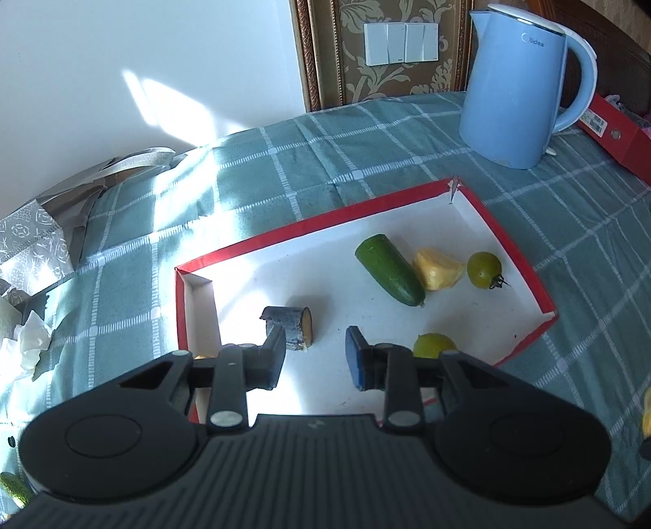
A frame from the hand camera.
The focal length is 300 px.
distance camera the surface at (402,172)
About 37.0 centimetres.
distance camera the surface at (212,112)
About 55.3 centimetres.
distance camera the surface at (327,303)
About 26.9 centimetres.
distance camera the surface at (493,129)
About 34.8 centimetres.
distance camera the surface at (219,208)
About 36.0 centimetres.
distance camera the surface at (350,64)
About 48.6 centimetres.
